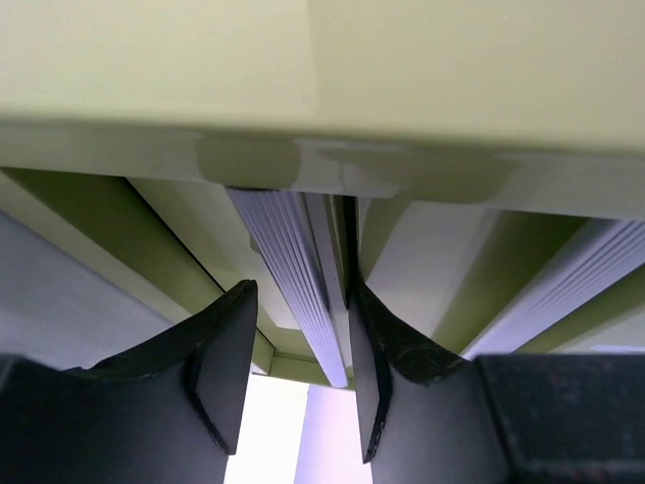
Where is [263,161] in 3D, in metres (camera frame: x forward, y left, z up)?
(0.061, 0.009, 0.012)

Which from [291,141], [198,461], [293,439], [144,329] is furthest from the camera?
[293,439]

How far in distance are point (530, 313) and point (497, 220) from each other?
0.093ft

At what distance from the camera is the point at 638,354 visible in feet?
0.113

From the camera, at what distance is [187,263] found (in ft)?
0.506

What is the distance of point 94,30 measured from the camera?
60mm

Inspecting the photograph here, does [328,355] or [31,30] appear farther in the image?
[328,355]

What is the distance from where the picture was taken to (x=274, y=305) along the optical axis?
0.199 m

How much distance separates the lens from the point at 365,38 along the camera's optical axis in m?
0.054

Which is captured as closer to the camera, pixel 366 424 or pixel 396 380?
pixel 396 380

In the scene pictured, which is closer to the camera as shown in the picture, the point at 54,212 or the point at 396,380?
the point at 396,380

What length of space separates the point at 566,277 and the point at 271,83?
0.223 ft

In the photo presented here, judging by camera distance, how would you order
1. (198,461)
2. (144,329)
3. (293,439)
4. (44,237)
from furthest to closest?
(293,439) > (144,329) > (44,237) > (198,461)

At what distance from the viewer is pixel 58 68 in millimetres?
60

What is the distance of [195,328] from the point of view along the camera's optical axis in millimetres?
96

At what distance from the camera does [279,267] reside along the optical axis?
4.03 inches

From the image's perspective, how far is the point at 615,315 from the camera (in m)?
0.090

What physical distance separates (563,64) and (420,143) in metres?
0.020

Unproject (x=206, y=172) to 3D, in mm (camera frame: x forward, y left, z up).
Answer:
(66, 19, 11)

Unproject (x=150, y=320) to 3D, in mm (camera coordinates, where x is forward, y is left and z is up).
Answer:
(167, 72, -33)

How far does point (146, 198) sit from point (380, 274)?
7.6 cm

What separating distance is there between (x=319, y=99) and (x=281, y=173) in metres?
0.014
